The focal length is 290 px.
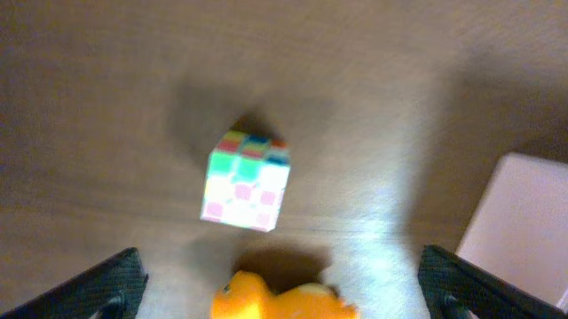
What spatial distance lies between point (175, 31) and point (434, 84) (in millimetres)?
221

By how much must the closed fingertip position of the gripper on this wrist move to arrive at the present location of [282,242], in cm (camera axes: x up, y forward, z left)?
(-5.1, 20.3, 0.2)

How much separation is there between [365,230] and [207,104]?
197mm

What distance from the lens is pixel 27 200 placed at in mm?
283

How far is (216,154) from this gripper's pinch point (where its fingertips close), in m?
0.127

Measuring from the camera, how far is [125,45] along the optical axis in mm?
236

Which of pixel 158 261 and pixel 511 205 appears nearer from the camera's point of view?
pixel 511 205

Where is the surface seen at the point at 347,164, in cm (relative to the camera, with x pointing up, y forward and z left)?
(-0.4, 26.9, -5.8)

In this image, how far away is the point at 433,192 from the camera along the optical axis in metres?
0.279

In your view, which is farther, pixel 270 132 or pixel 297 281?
pixel 297 281

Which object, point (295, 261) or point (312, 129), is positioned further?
point (295, 261)

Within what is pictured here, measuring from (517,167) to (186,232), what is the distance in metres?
0.309

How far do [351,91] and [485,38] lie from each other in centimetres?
11.5

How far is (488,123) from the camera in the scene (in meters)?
0.256

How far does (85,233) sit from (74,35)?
192 mm

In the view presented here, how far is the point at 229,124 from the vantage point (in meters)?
0.257

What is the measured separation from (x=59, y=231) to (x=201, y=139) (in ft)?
0.610

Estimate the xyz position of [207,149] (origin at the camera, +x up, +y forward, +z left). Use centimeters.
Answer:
(1.0, 26.5, 7.2)

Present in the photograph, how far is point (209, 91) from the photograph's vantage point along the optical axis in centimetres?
24.8

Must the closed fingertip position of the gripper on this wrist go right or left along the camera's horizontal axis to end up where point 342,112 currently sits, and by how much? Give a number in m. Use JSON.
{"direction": "right", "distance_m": 0.051}

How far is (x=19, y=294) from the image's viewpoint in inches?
12.68

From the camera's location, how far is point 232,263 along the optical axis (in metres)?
0.307

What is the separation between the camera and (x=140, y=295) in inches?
3.61

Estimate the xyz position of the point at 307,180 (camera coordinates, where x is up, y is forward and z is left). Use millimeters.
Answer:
(-19, 275, -21)

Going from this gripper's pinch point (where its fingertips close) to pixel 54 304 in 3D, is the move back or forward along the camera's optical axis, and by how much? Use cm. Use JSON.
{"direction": "back", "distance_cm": 3.5}
